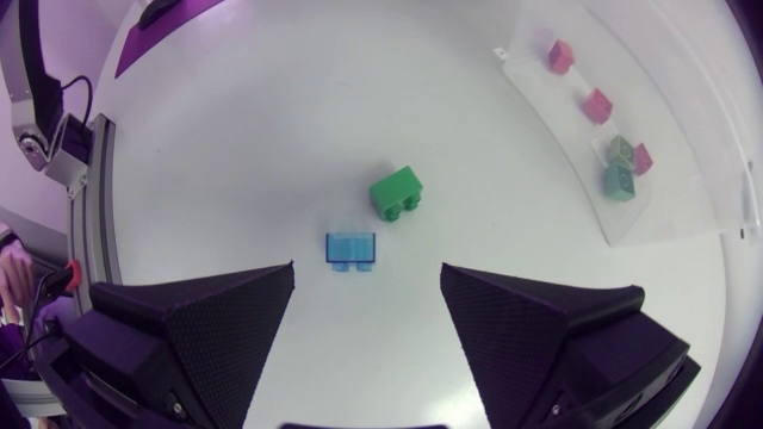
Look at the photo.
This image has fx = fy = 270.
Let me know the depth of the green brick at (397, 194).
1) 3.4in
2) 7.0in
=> 2)
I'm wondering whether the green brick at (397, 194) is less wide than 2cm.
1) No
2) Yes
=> 1)
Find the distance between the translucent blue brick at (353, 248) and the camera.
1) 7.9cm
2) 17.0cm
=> 2)
